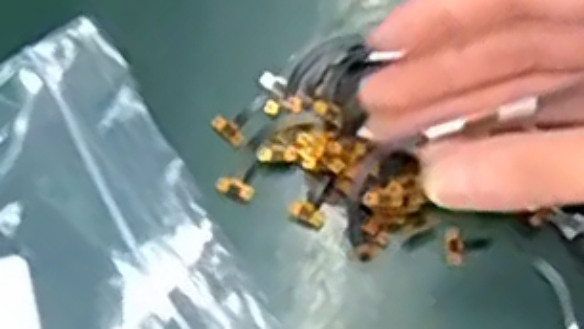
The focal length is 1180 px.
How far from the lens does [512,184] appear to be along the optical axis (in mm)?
279

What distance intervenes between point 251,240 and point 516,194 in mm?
99

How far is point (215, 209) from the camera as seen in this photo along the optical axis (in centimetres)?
35.2

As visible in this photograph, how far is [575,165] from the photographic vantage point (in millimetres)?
274

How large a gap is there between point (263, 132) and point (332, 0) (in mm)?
55

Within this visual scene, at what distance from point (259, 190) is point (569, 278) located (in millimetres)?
93

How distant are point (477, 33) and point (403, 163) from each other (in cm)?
4.5

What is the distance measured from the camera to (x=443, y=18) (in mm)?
303

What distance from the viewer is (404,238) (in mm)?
341

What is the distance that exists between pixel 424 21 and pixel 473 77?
2.6 centimetres

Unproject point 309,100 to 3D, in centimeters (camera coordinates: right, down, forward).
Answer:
(0.5, -1.9, 34.4)

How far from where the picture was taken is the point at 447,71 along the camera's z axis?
0.319 m

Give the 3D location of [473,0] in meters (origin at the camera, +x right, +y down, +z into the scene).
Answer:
(0.046, -0.041, 0.300)

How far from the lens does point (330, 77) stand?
1.130ft

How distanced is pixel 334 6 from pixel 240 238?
8.0 centimetres

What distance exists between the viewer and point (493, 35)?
0.310 metres

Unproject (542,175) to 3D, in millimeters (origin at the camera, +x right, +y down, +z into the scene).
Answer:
(59, 2, 276)

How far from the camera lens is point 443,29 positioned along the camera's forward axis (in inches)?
12.03
